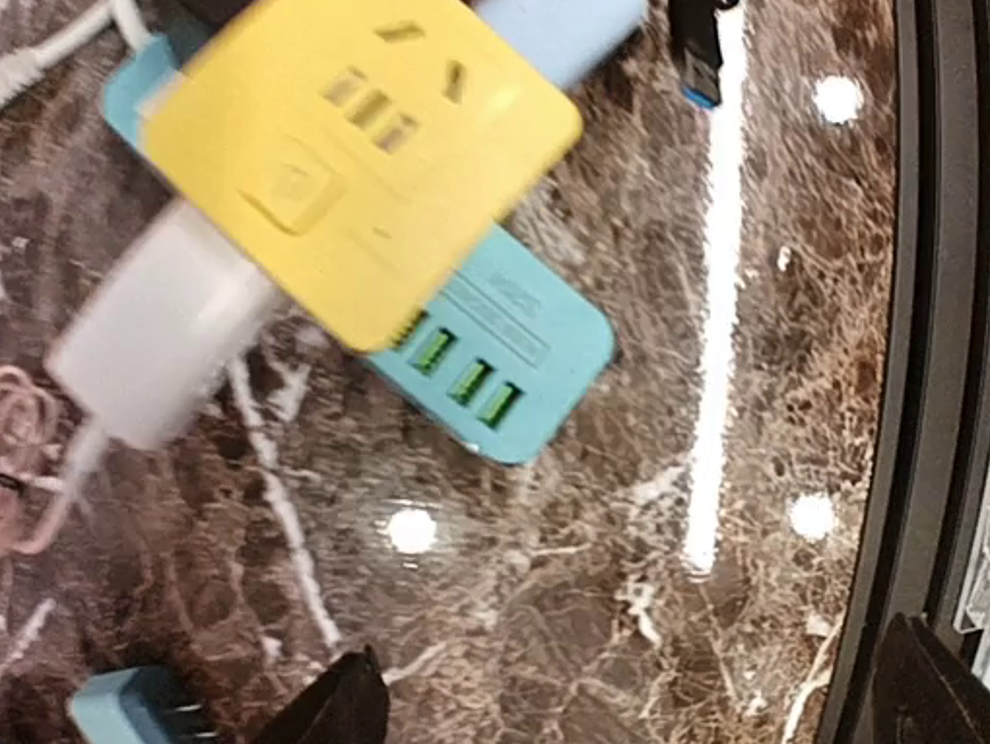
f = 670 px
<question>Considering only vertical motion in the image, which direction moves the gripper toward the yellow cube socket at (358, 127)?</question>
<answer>Up</answer>
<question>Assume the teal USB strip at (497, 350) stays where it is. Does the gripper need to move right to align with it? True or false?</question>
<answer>False</answer>
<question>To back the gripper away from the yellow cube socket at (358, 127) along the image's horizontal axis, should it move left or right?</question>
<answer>Right</answer>
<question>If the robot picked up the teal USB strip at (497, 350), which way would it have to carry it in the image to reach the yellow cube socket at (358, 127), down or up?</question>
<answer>Up</answer>
